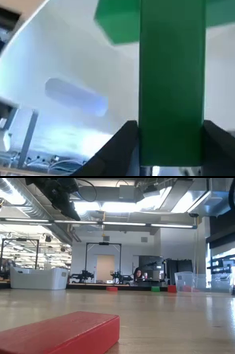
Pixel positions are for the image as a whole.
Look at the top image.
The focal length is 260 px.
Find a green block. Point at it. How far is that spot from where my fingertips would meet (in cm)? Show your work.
Where the fingertips would meet: pixel (170, 129), depth ≈ 10.9 cm
Green block: pixel (170, 56), depth ≈ 9.3 cm
Ahead = object depth - fingertip depth = 9.3 - 10.9 = -1.6 cm
Right of the fingertips ≈ -0.1 cm
Down from the fingertips ≈ -2.9 cm
Distance = √(ahead² + right² + down²) = √((-1.6)² + (-0.1)² + (-2.9)²) = 3.3 cm
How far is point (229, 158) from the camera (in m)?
0.072
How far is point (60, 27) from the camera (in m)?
0.217
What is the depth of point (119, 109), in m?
0.235
